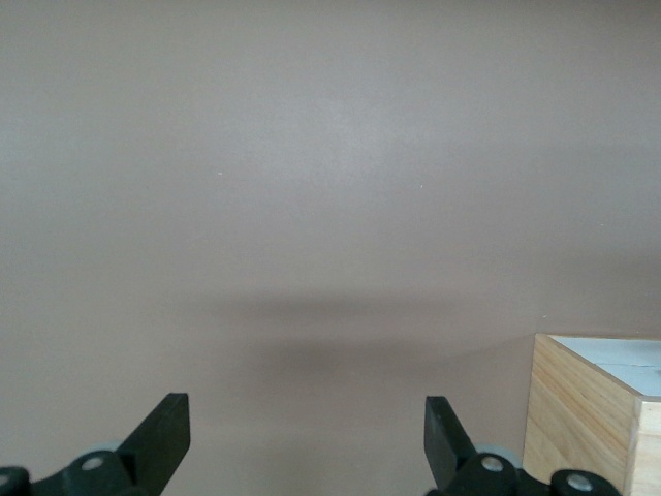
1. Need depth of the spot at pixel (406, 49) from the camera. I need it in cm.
About 52.4 cm
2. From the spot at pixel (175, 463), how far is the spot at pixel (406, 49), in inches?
About 21.1 in
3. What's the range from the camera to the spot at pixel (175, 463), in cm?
About 13.7 cm
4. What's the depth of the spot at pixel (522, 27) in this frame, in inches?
About 20.4 in
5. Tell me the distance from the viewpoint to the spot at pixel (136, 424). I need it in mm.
About 599 mm
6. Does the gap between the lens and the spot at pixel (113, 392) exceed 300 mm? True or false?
True
